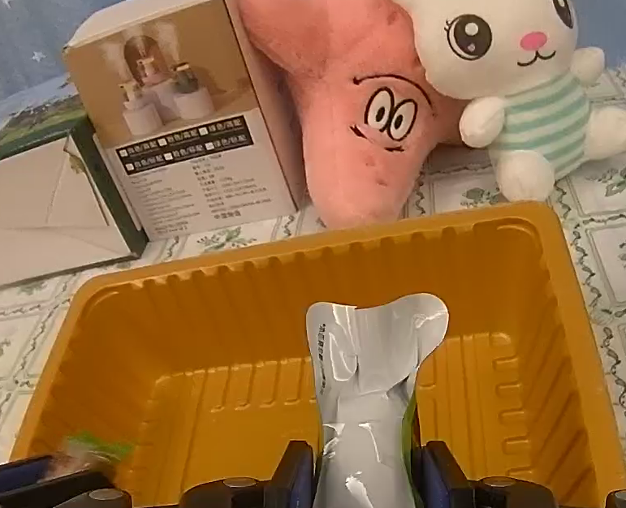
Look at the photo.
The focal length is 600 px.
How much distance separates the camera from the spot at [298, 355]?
Approximately 33.8 centimeters
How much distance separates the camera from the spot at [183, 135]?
Approximately 43.8 centimeters
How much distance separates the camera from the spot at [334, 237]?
Approximately 30.5 centimeters
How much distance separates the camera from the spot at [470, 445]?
Approximately 26.7 centimeters
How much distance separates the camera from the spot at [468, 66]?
Approximately 35.9 centimeters
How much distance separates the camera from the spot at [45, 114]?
Approximately 47.6 centimeters
